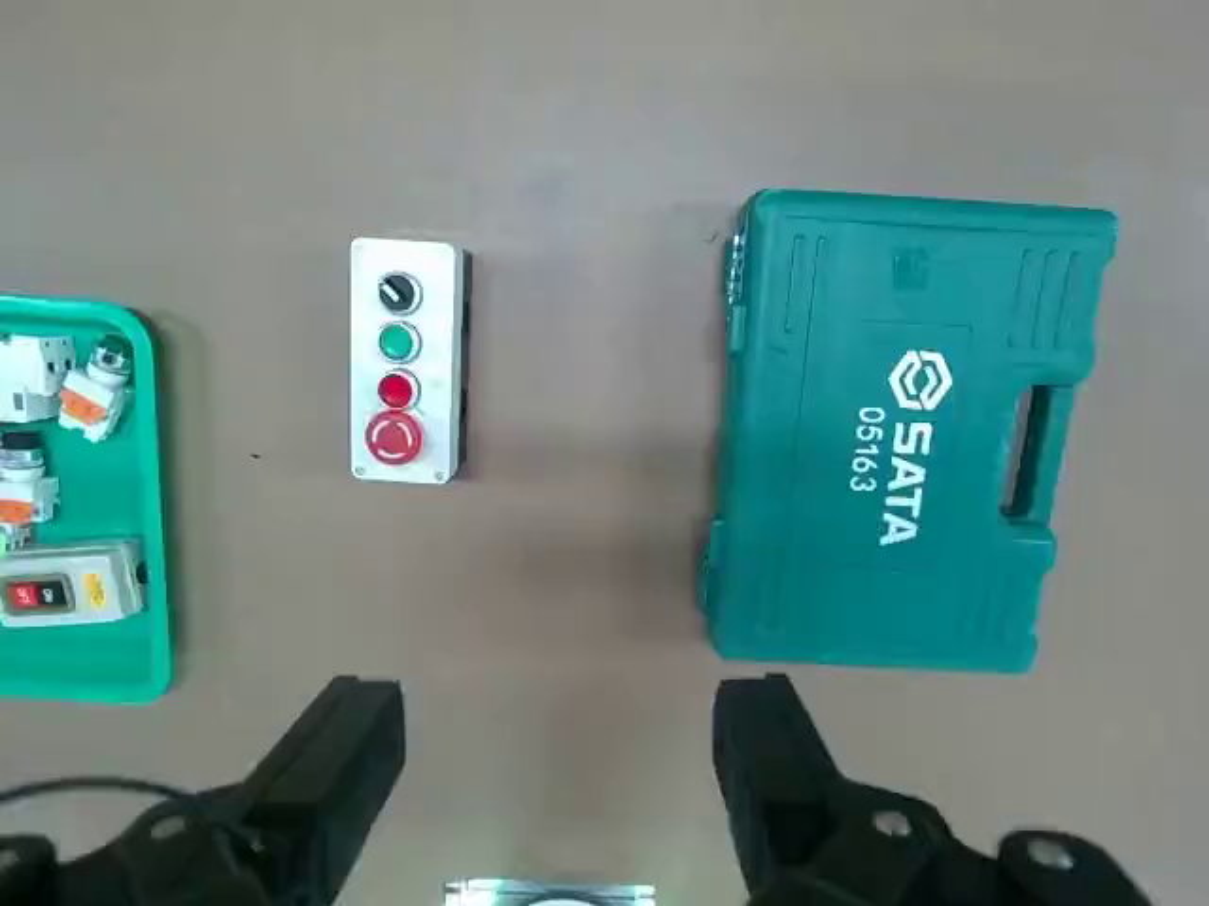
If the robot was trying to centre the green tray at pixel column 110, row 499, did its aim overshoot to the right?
yes
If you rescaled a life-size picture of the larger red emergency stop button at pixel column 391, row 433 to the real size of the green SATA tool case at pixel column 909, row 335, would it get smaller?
no
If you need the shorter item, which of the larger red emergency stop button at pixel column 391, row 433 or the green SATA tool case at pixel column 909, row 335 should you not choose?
the green SATA tool case
